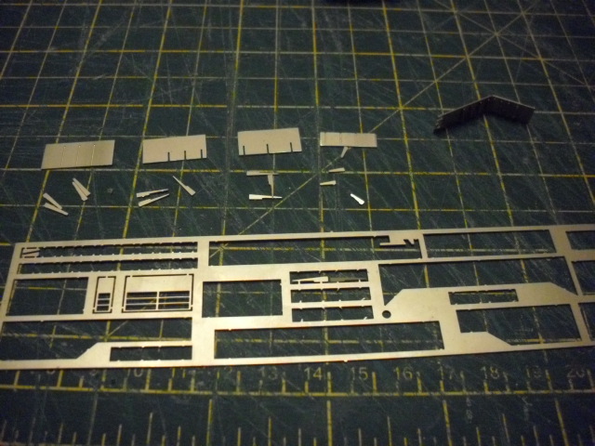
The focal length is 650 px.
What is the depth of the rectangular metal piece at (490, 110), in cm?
19.2
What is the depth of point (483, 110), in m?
0.189
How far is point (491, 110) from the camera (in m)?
0.189
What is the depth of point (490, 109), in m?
0.189
